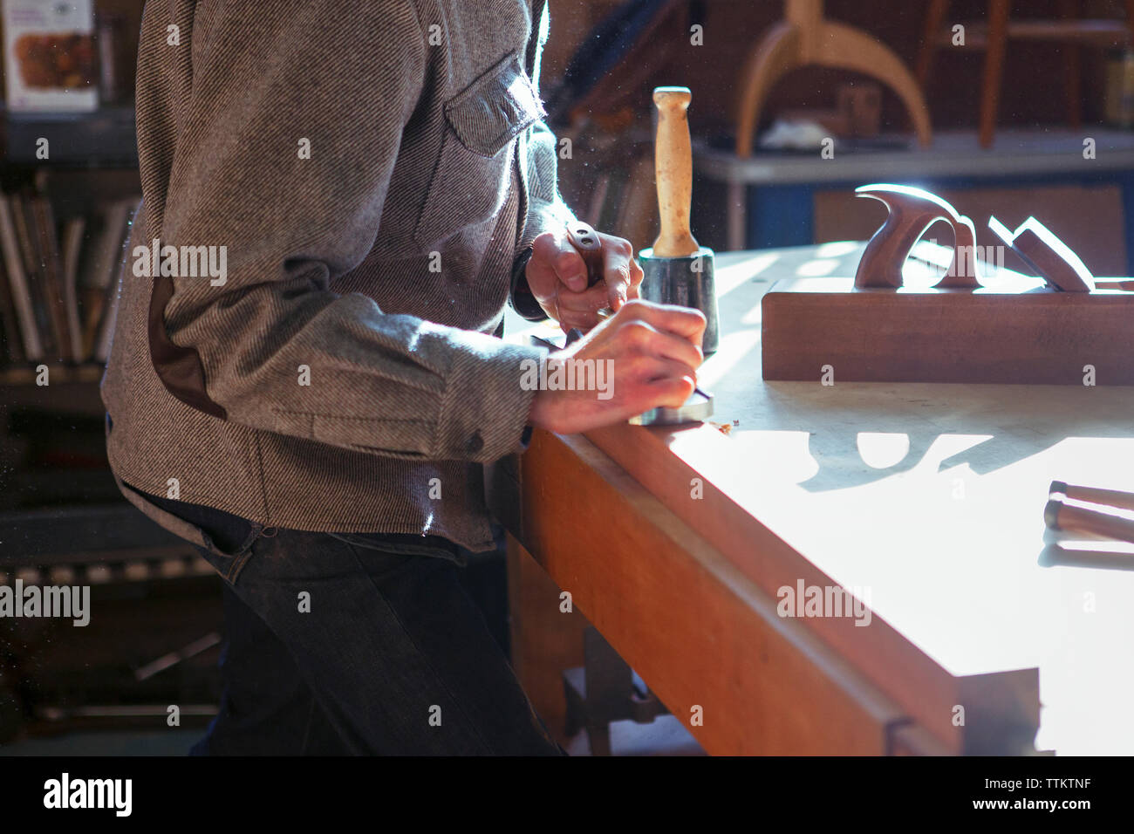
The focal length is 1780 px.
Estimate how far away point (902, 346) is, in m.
1.347
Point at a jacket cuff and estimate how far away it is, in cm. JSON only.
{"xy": [488, 399], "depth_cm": 113.5}
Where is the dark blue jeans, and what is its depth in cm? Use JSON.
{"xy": [356, 646], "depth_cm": 127.4}
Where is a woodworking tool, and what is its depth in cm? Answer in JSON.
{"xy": [675, 237], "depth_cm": 142.3}
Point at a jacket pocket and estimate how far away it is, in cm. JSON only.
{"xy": [477, 151], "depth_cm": 125.3}
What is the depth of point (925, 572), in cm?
98.3
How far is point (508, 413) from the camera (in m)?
1.138
